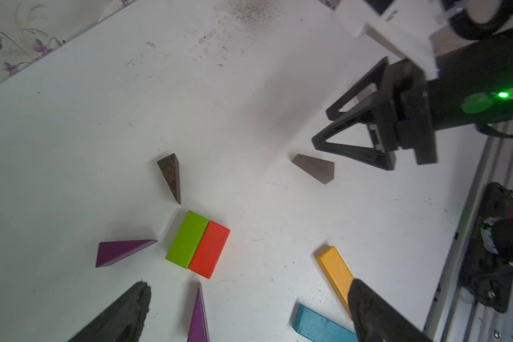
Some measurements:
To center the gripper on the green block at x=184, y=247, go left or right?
left

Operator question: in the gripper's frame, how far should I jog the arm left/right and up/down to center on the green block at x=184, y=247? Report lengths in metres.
left: 0.080 m / down: 0.095 m

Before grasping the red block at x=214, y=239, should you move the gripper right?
no

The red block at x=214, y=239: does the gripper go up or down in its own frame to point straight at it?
down

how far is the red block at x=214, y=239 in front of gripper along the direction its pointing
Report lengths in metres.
approx. 0.130 m

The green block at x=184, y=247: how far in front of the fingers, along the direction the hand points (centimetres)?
approx. 12.1 cm

